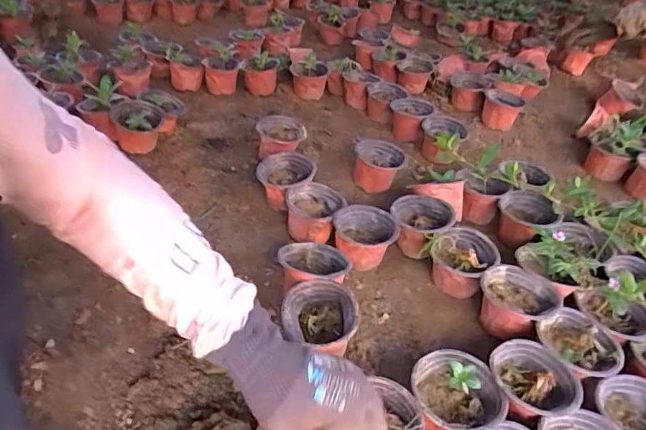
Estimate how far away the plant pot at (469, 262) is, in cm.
71.8
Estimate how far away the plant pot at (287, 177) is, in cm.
84.4
